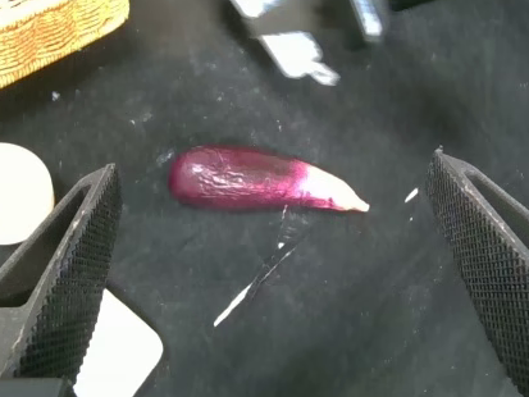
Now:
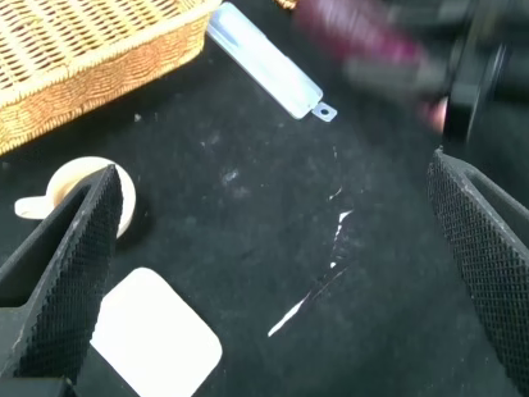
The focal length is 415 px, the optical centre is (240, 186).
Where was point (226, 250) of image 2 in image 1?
[163, 237]
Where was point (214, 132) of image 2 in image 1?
[145, 108]
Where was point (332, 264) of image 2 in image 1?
[280, 244]
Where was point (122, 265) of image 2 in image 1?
hidden
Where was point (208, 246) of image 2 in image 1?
[143, 234]
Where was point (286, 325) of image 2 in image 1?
[233, 313]
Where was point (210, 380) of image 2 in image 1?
[152, 378]
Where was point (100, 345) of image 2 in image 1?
hidden
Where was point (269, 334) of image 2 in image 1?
[215, 324]
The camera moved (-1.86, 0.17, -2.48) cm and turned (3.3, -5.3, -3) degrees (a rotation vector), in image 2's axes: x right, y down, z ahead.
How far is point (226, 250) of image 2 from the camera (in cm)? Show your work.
Match in image 1: (163, 237)
Lens distortion: small
With the camera's turn undone = (163, 237) rotated by (-3.3, 5.3, 3) degrees = (199, 258)
Shift in x = 199 - 226 = -27 px
Pixels from centre = 199 - 240 = -41 px
Depth = (focal length · move right - pixels from centre · move ahead) / shift = (415 · (-1.86) - (-41) · (-2.48)) / (-27) = (-771.9 - 101.68) / (-27) = -873.58 / (-27) = 32.4 cm
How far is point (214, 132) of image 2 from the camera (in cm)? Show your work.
Match in image 1: (145, 108)
Lens distortion: small
With the camera's turn undone = (145, 108) rotated by (-3.3, 5.3, 3) degrees = (189, 130)
Shift in x = 189 - 214 = -25 px
Pixels from centre = 189 - 240 = -51 px
Depth = (focal length · move right - pixels from centre · move ahead) / shift = (415 · (-1.86) - (-51) · (-2.48)) / (-25) = (-771.9 - 126.48) / (-25) = -898.38 / (-25) = 35.9 cm
